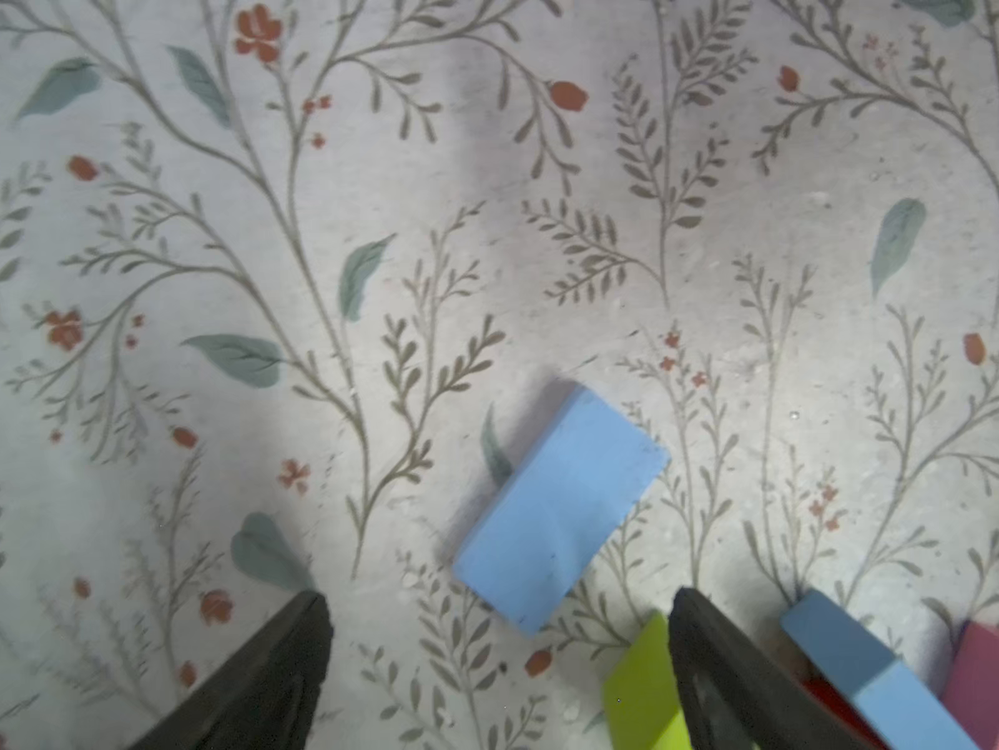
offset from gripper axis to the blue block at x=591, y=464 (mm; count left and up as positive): (-20, 21)
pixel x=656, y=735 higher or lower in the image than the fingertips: lower
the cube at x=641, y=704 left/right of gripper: right
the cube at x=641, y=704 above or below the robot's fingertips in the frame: below
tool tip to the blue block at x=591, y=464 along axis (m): 0.022
